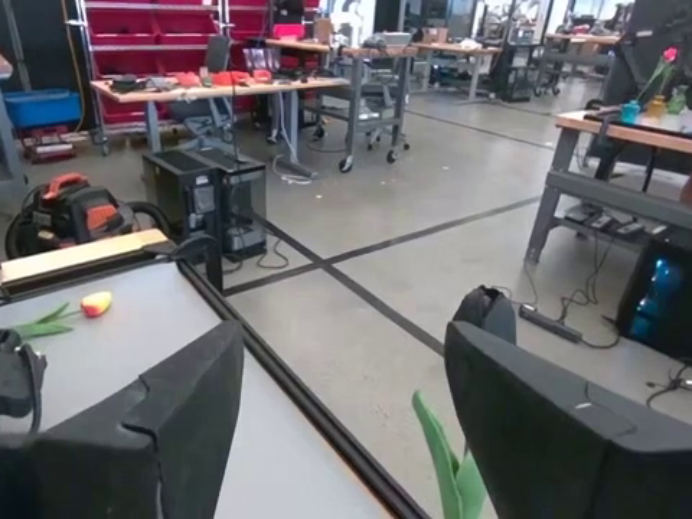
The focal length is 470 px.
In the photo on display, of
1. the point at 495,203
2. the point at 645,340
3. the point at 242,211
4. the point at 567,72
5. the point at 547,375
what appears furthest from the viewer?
the point at 567,72

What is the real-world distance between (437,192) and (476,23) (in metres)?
2.723

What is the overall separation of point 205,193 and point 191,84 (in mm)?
1137

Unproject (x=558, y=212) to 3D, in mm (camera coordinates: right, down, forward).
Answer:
(1228, -273, 2831)

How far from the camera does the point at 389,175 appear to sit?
12.913 ft

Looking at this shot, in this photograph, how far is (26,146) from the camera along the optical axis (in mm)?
3462

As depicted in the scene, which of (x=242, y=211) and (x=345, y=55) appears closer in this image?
(x=242, y=211)

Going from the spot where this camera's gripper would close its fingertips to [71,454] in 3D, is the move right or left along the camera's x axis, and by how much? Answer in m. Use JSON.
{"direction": "left", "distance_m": 0.024}

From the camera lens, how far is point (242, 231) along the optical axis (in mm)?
2560

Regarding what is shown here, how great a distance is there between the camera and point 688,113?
2.386m

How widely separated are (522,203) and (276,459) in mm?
3359

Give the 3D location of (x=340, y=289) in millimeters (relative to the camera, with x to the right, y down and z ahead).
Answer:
(-32, 149, 2362)

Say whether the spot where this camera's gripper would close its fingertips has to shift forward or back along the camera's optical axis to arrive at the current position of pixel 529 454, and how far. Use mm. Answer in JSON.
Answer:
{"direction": "back", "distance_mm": 34}

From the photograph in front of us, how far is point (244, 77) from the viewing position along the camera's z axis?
3.304 m

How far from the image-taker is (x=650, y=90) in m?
2.357

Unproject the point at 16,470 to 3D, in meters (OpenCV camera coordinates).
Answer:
(-0.025, 0.016, 0.033)

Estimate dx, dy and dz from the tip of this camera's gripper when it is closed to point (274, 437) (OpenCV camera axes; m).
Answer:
(-0.083, 0.185, 0.417)

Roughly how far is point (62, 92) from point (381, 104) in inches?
106.14

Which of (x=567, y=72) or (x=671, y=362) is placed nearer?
(x=671, y=362)

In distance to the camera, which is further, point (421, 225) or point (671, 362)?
point (421, 225)

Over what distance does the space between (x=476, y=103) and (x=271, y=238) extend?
4.246 m

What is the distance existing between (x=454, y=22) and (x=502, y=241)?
3.305m

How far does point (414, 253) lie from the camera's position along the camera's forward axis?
2.776m

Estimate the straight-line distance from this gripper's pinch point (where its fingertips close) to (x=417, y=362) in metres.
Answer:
1.872

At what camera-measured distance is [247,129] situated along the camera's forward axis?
4530 mm

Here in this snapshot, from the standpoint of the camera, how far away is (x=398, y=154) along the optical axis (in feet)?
14.419

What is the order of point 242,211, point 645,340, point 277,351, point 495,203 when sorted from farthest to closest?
point 495,203 → point 242,211 → point 645,340 → point 277,351
